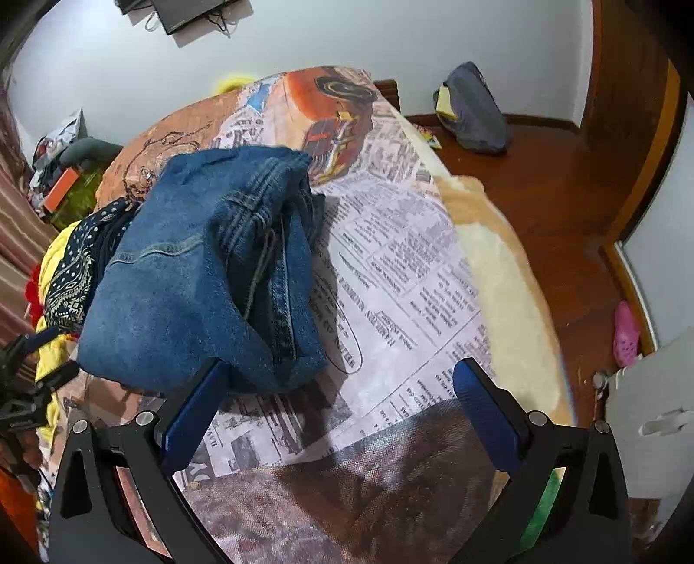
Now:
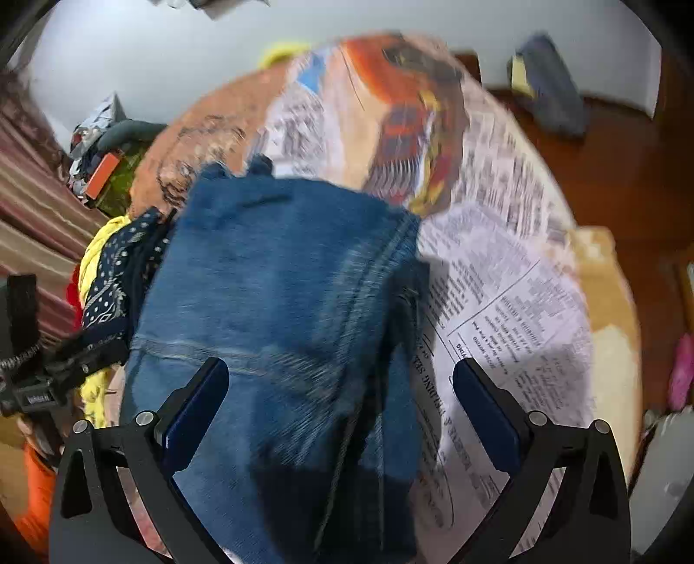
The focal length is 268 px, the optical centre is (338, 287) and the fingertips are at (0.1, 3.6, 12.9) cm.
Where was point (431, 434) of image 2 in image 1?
[330, 291]
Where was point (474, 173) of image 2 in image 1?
[369, 155]
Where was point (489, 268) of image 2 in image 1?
[368, 198]
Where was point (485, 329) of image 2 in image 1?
[362, 224]
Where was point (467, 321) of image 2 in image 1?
[350, 221]
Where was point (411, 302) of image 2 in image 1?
[306, 200]
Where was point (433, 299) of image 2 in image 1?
[327, 216]
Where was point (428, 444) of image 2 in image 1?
[327, 297]
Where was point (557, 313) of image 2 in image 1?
[419, 212]
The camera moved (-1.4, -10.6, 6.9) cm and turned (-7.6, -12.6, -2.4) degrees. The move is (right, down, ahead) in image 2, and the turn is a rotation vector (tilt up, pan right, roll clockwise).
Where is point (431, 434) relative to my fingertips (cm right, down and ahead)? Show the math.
Same point in image 1: (330, 291)
Lens distortion: too large to triangulate
Depth ~ 12.7 cm
Right of the camera ~ 5.2 cm
Down from the camera ~ 8.2 cm
From the fingertips = (right, down, depth) - fingertips = (5.2, 8.2, 12.7) - (0.1, 3.6, 12.9) = (5.1, 4.6, -0.2) cm
Between the fingers? no
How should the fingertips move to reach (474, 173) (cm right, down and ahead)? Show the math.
Same point in image 1: (369, 155)
Lens distortion: large, but it has little effect on this depth
Without the rotation = (369, 155) rotated by (7.6, 12.6, 2.4) degrees = (444, 101)
Parallax in y = 101 - 173 = -72 px
Pixels from centre = 101 - 287 = -186 px
Depth = (focal length * move down - pixels from centre * move ahead) / parallax = (268 * (-10.6) - (-186) * 6.9) / (-72) = (-2840.8 - (-1283.4)) / (-72) = -1557.4 / (-72) = 21.6 cm
Right of the camera ~ 13.0 cm
Down from the camera ~ -10.9 cm
From the fingertips = (right, down, depth) - fingertips = (13.0, -10.9, 21.6) - (0.1, 3.6, 12.9) = (12.9, -14.5, 8.7) cm
Between the fingers? no
